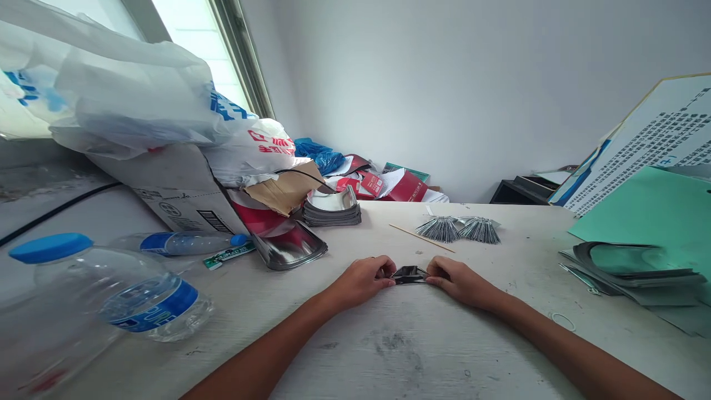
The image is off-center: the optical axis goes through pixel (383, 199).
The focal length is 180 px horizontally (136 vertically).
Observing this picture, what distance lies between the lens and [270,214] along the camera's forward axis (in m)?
0.46

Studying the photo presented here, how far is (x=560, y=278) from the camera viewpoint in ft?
1.17

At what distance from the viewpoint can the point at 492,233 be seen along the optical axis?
453 mm

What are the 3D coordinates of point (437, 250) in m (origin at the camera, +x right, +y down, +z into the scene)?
(0.129, 0.162, 0.417)

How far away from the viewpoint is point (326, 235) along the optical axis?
45.9 cm

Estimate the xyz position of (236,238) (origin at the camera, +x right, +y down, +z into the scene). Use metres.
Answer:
(-0.320, 0.116, 0.383)

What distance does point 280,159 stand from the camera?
435 millimetres

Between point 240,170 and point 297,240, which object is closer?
point 240,170

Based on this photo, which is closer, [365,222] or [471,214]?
[365,222]

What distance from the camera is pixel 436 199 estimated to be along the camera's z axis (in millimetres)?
1139

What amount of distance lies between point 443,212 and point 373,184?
501 mm

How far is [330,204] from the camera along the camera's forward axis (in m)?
0.45

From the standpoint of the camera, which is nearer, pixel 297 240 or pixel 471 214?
pixel 297 240

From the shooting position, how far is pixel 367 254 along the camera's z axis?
0.40 m

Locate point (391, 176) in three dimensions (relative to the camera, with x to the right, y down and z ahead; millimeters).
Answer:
(54, -191, 1149)

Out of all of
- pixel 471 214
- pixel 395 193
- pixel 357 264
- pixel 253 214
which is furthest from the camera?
pixel 395 193

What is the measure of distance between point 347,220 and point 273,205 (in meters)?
0.19

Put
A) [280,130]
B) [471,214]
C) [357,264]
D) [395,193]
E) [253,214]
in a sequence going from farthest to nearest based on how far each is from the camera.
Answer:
[395,193] > [471,214] > [280,130] > [253,214] > [357,264]

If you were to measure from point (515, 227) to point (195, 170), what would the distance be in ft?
2.50

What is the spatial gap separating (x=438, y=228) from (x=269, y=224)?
1.443ft

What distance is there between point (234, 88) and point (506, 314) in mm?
1181

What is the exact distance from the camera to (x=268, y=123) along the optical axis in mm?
459

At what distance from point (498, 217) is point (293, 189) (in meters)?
0.62
